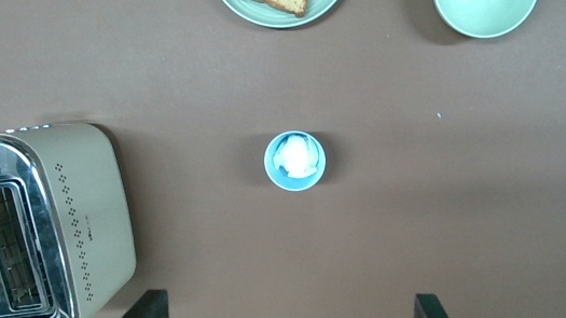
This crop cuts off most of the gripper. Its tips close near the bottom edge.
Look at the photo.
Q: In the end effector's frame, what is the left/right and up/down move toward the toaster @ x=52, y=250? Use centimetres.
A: left: 28.4 centimetres, then down: 6.5 centimetres
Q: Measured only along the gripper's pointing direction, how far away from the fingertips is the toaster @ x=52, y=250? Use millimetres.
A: 288 millimetres
